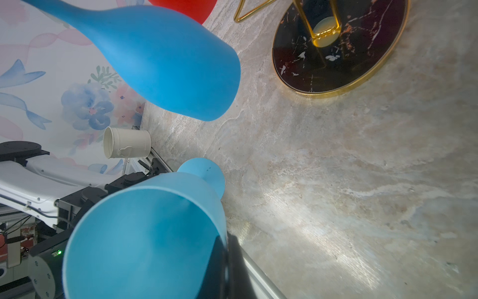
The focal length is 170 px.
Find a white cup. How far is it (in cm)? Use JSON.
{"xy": [125, 143], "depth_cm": 50.6}
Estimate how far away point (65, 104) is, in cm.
49.9
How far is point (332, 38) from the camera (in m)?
0.220
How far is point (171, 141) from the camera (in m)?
0.497
